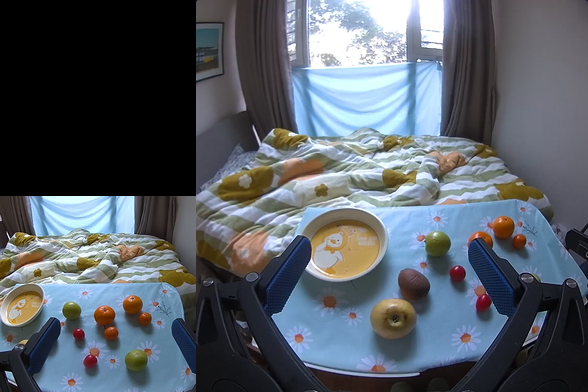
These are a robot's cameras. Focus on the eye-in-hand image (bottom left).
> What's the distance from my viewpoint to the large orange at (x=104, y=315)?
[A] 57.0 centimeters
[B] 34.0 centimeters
[B]
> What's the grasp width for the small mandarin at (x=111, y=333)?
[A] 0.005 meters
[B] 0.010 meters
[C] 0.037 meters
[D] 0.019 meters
[C]
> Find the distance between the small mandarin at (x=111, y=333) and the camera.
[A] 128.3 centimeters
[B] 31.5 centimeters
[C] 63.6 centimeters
[B]
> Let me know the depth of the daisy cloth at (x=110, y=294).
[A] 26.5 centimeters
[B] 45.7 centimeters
[B]
